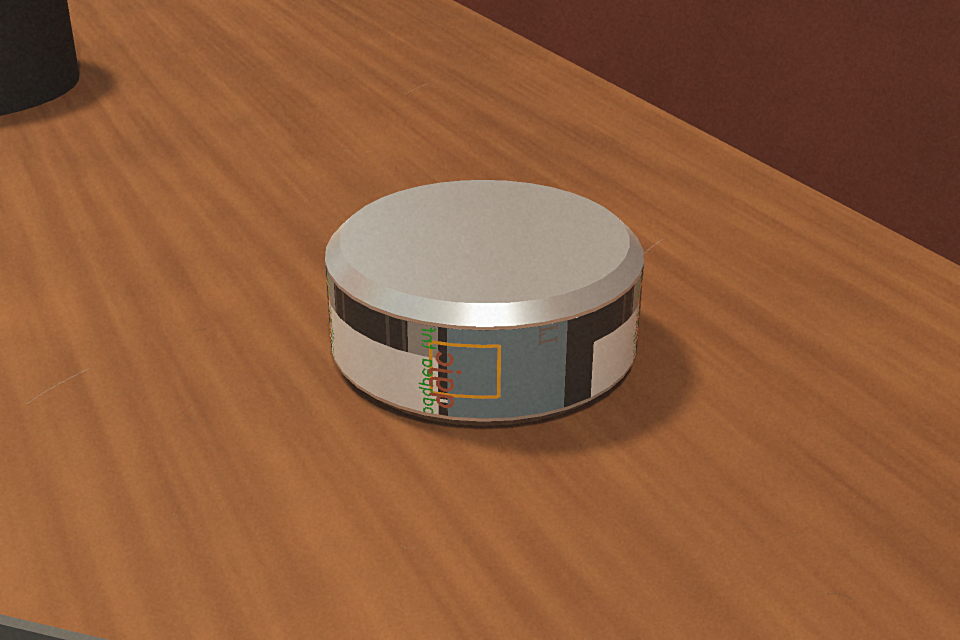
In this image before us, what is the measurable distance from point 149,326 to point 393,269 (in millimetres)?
88

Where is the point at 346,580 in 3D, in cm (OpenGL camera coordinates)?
(-2.8, -5.5, -24.8)

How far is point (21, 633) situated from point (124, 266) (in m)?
0.174

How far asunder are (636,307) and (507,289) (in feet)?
0.130

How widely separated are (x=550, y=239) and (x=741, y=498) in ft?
0.279

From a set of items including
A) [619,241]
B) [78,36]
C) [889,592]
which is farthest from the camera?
[78,36]

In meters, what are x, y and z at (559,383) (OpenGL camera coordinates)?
(0.020, -0.016, -0.293)

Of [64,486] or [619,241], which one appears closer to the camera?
[64,486]

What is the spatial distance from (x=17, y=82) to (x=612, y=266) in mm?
317

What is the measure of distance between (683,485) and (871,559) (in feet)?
0.147

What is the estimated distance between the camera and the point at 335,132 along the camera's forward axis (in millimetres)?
484

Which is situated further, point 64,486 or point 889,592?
point 64,486

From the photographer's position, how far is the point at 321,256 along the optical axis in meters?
0.383

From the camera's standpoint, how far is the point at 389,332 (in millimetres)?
289

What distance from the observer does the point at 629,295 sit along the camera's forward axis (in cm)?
30.0

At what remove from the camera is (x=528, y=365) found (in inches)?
11.30

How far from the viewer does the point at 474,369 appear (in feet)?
0.938

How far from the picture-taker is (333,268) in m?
0.304

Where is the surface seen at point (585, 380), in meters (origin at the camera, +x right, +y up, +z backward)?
(0.026, -0.015, -0.297)

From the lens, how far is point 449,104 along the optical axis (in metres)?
0.515

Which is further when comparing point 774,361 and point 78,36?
point 78,36

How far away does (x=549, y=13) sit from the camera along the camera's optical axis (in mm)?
579

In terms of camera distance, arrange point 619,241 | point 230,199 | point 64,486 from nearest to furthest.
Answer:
1. point 64,486
2. point 619,241
3. point 230,199
